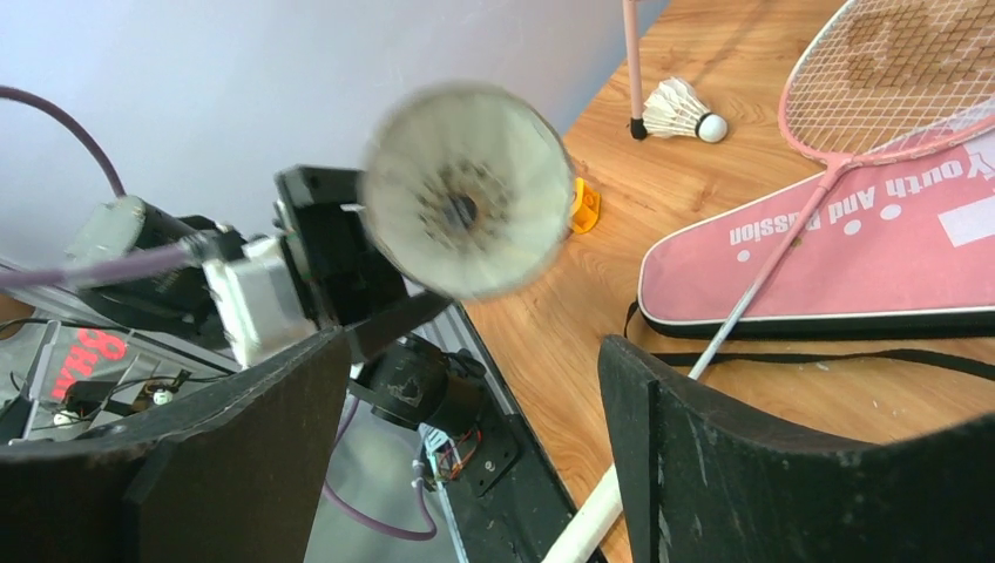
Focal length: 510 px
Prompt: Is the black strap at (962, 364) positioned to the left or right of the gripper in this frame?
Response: The answer is right.

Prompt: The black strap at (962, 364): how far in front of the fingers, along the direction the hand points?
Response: Around 63 mm forward.

